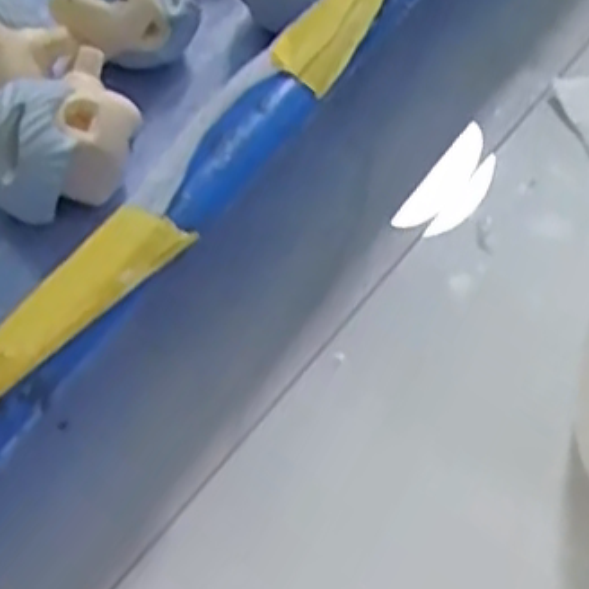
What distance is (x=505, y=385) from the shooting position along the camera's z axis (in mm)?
170

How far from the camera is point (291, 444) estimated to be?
0.162 metres

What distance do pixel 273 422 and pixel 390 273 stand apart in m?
0.034

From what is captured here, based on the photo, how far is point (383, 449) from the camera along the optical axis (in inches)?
6.45

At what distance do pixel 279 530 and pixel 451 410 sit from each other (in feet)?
0.111

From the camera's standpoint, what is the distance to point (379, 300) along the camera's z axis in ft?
0.574

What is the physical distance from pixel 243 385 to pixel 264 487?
1.6cm

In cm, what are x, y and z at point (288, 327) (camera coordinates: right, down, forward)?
(-0.1, 0.5, 17.1)

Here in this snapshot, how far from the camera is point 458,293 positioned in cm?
17.6

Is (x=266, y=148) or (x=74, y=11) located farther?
(x=74, y=11)

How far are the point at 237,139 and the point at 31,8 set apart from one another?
5.8 centimetres

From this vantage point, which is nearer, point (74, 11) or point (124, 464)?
point (124, 464)

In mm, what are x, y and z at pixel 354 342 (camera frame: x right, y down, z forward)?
(10, 8, 171)

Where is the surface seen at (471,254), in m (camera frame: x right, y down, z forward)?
(0.030, -0.007, 0.179)

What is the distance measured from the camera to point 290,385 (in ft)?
0.543

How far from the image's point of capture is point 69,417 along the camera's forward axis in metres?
0.139

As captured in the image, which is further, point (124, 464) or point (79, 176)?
point (79, 176)

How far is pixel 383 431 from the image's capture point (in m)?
0.165

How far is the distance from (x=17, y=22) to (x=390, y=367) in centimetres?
8.8

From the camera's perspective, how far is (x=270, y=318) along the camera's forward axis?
0.170 meters
